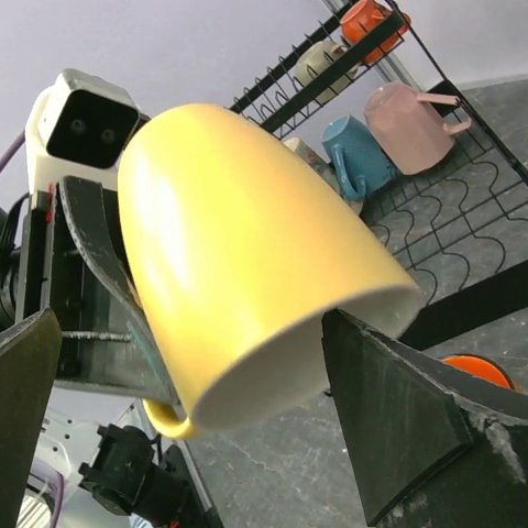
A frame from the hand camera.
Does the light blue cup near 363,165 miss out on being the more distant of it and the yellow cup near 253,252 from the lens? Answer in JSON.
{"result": "no"}
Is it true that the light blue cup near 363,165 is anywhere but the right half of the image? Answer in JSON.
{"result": "no"}
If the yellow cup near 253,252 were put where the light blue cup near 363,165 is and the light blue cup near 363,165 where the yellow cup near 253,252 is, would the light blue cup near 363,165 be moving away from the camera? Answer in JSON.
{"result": "no"}
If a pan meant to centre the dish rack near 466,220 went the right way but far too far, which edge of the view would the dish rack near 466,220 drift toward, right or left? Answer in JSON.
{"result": "left"}
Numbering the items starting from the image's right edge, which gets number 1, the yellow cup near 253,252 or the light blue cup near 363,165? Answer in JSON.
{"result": "the light blue cup"}
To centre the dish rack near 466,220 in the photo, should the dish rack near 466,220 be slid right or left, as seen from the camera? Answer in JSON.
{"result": "left"}
